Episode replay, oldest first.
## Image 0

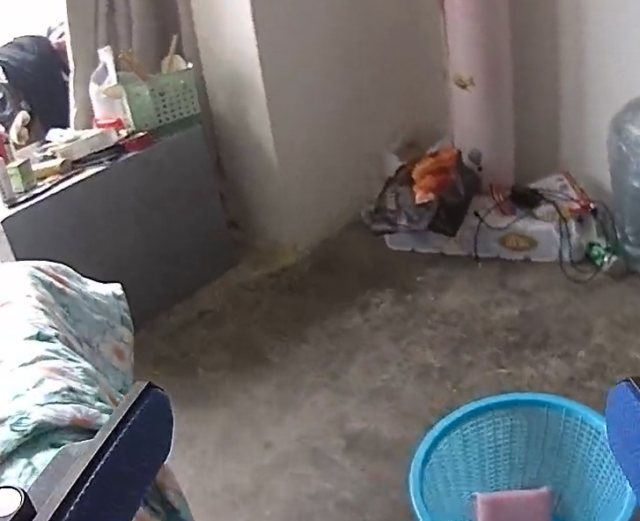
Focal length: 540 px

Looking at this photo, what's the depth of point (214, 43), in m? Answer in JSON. {"value_m": 1.32}
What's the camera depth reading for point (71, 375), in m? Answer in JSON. {"value_m": 0.39}
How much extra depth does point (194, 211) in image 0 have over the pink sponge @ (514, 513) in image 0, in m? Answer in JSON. {"value_m": 0.72}
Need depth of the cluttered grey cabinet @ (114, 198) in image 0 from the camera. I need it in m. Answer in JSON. {"value_m": 1.16}
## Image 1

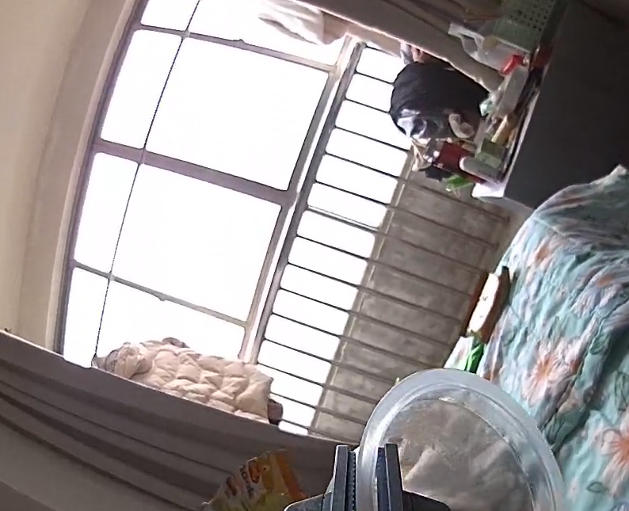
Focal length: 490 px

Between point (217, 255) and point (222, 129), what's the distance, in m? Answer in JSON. {"value_m": 0.72}
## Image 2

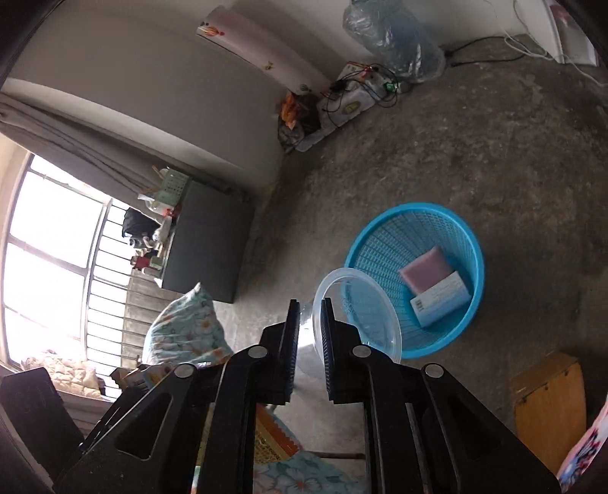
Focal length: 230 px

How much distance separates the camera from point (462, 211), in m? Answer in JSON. {"value_m": 0.48}
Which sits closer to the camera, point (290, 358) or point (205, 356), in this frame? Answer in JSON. {"value": "point (290, 358)"}
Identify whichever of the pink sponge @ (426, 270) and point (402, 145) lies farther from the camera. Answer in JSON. {"value": "point (402, 145)"}
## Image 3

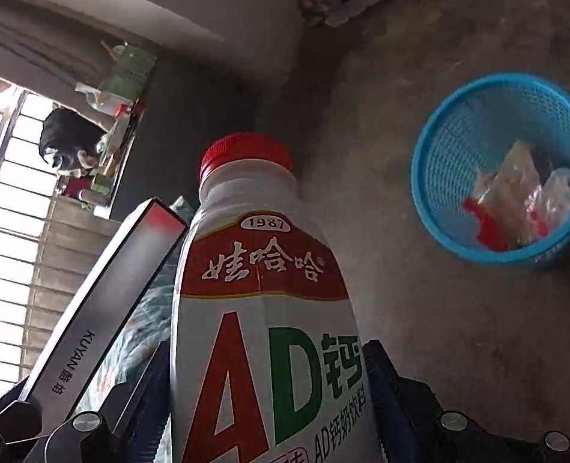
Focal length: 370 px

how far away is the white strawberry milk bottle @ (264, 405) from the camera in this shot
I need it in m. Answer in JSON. {"value_m": 0.08}
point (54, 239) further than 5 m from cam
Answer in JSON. {"value": false}
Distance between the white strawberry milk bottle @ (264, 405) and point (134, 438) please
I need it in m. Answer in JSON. {"value_m": 0.03}
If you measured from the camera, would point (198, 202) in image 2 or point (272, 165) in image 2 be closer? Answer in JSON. {"value": "point (198, 202) in image 2"}
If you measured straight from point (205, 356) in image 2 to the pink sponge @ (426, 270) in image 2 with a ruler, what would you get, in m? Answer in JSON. {"value_m": 0.49}
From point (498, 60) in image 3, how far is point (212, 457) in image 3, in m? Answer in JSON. {"value_m": 0.79}
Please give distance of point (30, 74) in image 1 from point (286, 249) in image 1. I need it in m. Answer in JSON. {"value_m": 1.92}
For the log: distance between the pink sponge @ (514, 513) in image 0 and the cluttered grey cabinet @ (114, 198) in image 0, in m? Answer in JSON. {"value_m": 1.01}
